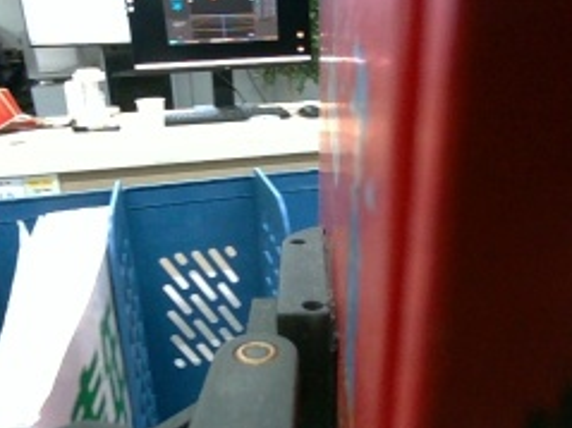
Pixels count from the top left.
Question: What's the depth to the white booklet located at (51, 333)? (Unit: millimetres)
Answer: 170 mm.

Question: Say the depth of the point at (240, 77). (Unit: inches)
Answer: 77.0 in.

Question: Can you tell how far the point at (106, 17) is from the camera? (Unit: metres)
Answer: 3.826 m.

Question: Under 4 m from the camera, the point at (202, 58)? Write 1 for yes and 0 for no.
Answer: 1

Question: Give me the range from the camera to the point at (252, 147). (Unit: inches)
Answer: 58.1 in.

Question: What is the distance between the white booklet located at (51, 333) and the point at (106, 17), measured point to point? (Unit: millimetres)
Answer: 4108 mm.

